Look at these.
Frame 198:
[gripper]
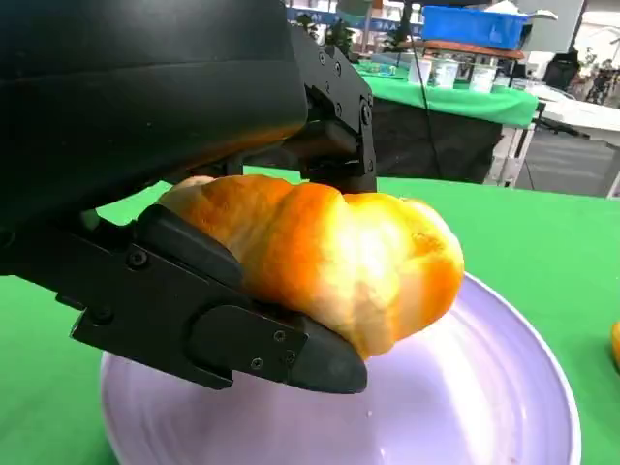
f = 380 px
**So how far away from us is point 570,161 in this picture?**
102.9 cm

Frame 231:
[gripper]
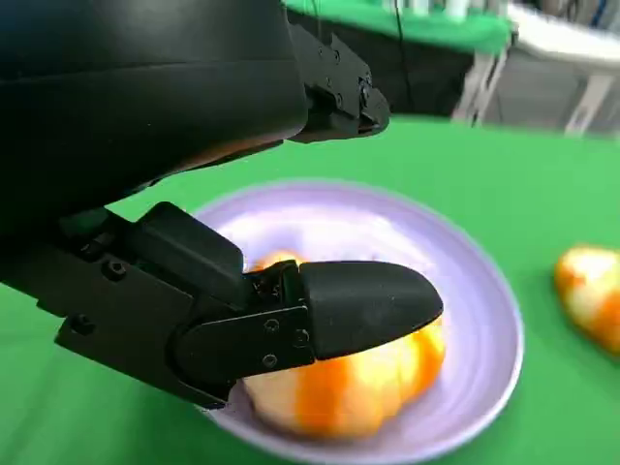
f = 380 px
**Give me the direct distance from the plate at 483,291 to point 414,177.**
17.3 cm

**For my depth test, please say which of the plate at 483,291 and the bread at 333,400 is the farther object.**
the plate

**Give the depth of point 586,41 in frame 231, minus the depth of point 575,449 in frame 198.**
98.5 cm

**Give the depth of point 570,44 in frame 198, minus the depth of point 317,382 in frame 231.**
90.4 cm

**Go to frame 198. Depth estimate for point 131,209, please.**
32.4 cm

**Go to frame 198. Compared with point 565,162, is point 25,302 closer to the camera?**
yes

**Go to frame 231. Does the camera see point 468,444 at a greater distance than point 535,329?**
no

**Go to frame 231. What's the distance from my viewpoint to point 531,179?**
39.9 cm

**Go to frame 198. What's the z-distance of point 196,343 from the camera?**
8.6 cm

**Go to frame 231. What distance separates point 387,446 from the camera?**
15.0 cm

